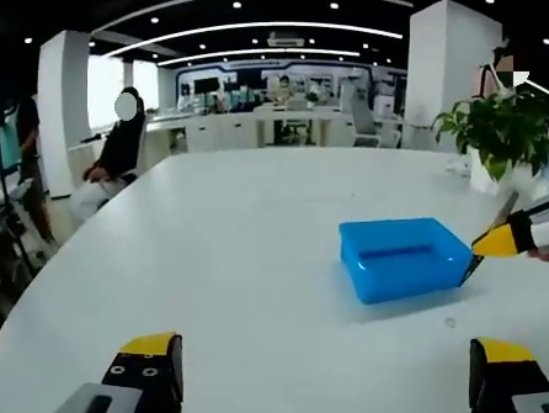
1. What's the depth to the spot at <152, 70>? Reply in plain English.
The camera is 490.7 cm from the spot at <152, 70>.
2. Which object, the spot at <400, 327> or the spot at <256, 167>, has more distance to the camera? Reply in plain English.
The spot at <256, 167>, it's more distant.
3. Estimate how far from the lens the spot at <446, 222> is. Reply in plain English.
Somewhere near 45.5 cm.
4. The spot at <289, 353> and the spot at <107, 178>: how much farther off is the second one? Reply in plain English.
Close to 115.8 cm.
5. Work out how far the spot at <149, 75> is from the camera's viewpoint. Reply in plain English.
Somewhere near 487.3 cm.
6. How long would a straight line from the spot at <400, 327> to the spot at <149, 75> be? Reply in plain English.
Straight line: 633.9 cm.
